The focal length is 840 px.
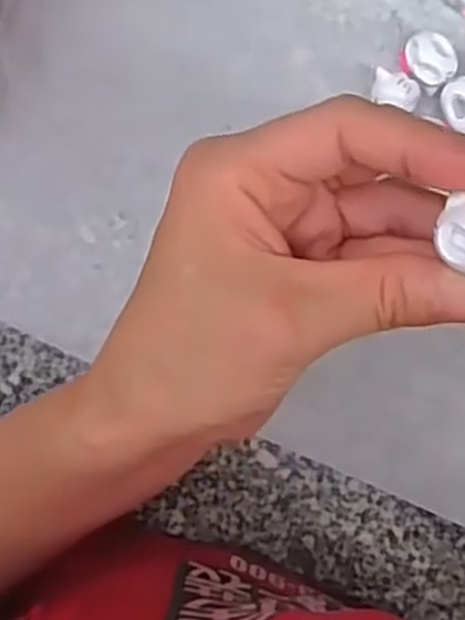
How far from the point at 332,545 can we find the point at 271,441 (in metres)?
0.058

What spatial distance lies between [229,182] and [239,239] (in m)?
0.015

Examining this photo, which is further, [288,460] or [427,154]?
[288,460]

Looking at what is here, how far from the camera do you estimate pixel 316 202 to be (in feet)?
0.775

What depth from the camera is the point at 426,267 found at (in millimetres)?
211

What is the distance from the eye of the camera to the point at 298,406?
15.81 inches

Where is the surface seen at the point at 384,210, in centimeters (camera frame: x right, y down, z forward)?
(4.4, -2.8, 23.7)

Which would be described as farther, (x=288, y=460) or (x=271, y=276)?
(x=288, y=460)

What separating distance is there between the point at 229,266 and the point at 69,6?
25.5 centimetres

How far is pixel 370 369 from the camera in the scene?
395mm

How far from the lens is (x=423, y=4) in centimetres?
39.6

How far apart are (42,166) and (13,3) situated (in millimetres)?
81

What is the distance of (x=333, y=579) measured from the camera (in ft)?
1.302

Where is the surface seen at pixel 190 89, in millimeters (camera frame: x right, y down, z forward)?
(-19, -105, 403)

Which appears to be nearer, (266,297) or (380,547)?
(266,297)

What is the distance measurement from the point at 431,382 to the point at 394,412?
0.074ft

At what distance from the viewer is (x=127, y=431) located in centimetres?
23.2

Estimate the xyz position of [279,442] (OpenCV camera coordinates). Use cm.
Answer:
(2.3, 6.4, 40.3)

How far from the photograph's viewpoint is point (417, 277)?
0.210 metres

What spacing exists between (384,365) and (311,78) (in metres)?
0.141

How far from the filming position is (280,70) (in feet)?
1.313
